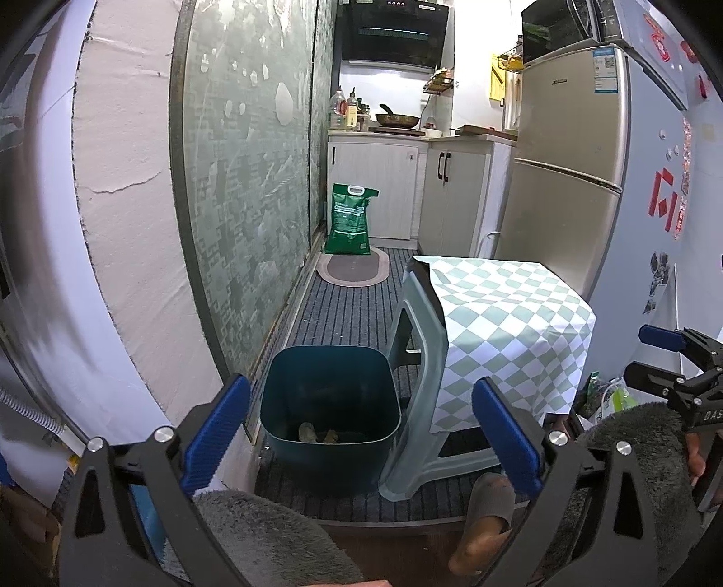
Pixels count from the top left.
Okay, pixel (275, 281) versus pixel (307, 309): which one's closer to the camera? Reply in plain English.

Pixel (275, 281) is the nearer one.

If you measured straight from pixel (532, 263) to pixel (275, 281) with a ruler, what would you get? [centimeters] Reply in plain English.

70.4 cm

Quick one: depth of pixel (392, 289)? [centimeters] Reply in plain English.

Roughly 132.6 cm from the viewpoint.

